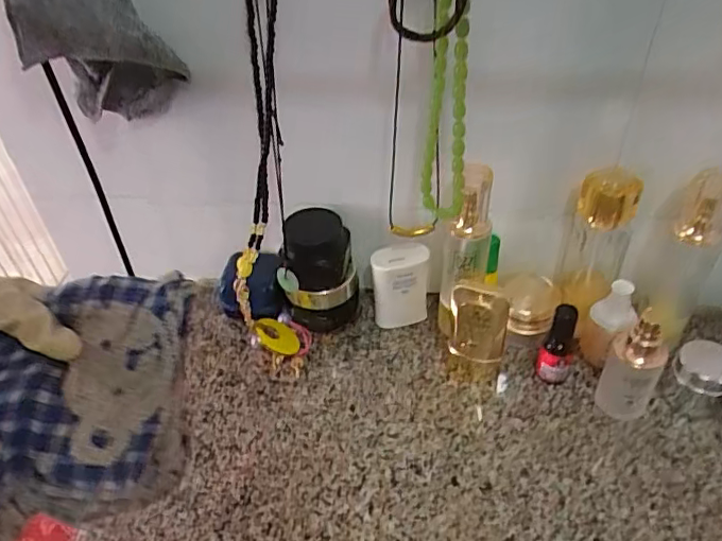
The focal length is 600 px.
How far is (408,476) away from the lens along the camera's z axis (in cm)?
51.6

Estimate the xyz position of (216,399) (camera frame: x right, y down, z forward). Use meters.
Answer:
(-0.144, 0.128, 0.583)

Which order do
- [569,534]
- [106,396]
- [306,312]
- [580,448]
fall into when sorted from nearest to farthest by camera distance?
[106,396] → [569,534] → [580,448] → [306,312]

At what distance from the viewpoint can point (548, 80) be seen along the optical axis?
0.53 metres

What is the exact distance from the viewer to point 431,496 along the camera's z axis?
19.78 inches

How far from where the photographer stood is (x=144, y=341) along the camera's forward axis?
0.37 meters

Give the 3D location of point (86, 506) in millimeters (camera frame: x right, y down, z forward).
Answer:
(-162, 139, 342)

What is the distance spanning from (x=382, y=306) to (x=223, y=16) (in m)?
0.33

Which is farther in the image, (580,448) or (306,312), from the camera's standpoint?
(306,312)

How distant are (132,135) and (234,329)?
228 mm

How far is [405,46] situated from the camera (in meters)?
0.44

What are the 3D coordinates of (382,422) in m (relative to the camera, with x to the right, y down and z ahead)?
(0.019, 0.141, 0.556)

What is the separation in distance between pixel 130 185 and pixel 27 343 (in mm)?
315

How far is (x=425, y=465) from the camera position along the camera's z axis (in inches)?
20.64

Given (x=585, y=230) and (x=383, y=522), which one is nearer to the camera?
(x=383, y=522)

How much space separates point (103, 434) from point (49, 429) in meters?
0.03

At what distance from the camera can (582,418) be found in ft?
1.81

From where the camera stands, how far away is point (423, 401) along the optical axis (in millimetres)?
573

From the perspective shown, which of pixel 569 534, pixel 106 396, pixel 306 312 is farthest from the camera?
pixel 306 312

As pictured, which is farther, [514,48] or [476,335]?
[476,335]

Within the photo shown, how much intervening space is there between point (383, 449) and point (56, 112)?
0.42 m

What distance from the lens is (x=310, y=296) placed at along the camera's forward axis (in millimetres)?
599

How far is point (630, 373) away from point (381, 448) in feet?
0.73
